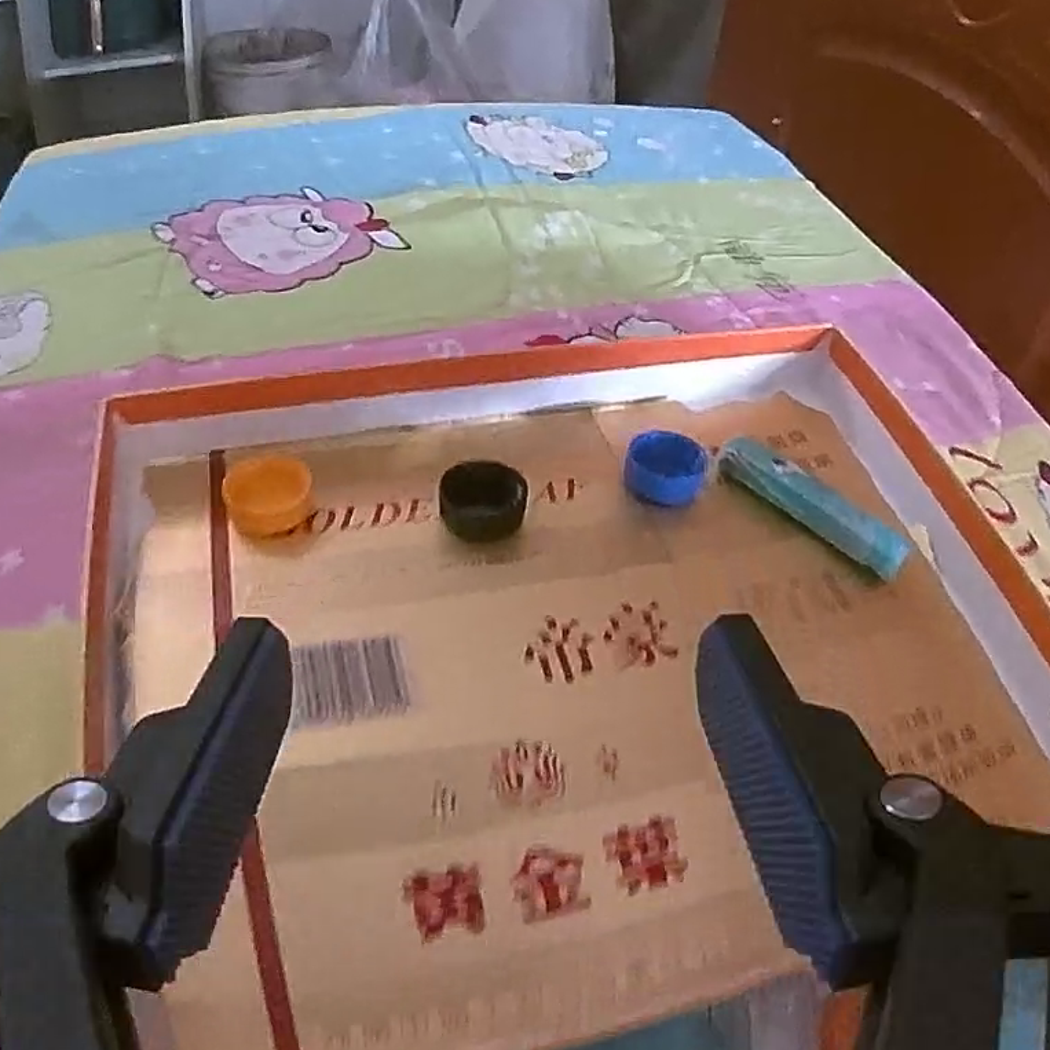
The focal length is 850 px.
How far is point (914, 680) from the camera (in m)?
0.250
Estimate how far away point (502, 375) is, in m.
0.318
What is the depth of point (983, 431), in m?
0.361
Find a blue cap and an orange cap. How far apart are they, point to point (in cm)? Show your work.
Blue cap: at (663, 467), depth ~ 30.4 cm
Orange cap: at (267, 491), depth ~ 27.9 cm
Difference across the image ~ 13.9 cm
Depth difference = 30.4 - 27.9 = 2.5 cm
Total distance = sqrt(difference across the image**2 + depth difference**2) = sqrt(13.9**2 + 2.5**2) = 14.1 cm
